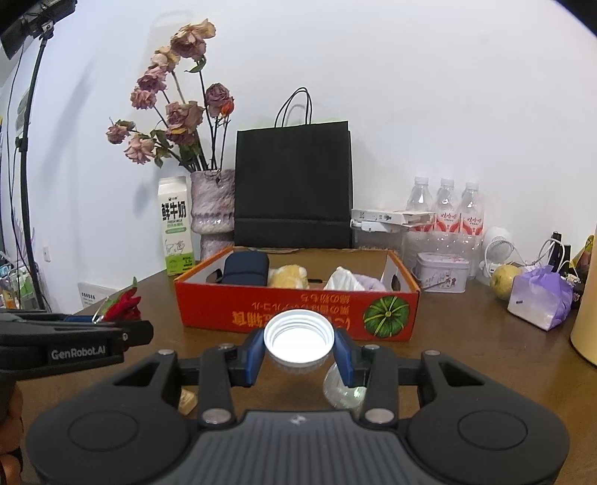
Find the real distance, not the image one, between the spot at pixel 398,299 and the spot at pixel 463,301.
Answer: 229mm.
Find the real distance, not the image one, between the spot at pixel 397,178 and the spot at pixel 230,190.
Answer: 387mm.
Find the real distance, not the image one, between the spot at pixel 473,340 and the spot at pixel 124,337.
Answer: 397mm.
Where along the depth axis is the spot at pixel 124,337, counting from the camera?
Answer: 128mm.
